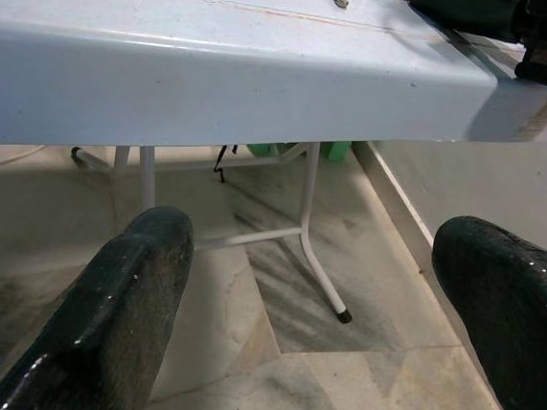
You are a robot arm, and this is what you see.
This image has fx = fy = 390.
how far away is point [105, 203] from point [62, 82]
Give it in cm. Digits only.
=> 87.0
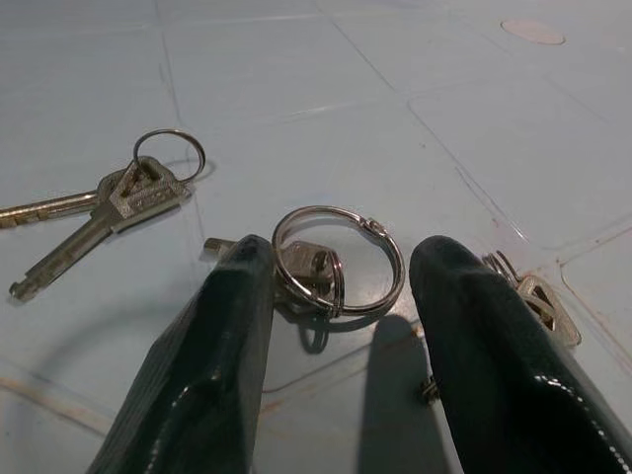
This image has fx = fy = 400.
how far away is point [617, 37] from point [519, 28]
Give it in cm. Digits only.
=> 8.9
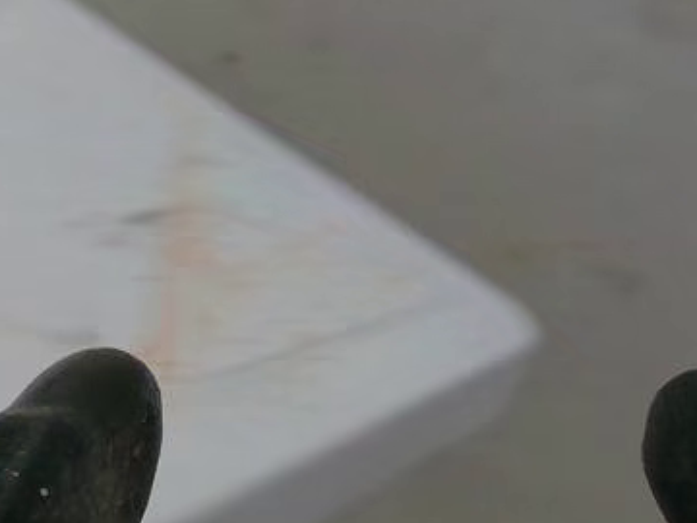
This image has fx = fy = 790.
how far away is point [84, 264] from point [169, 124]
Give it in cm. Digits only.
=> 14.3
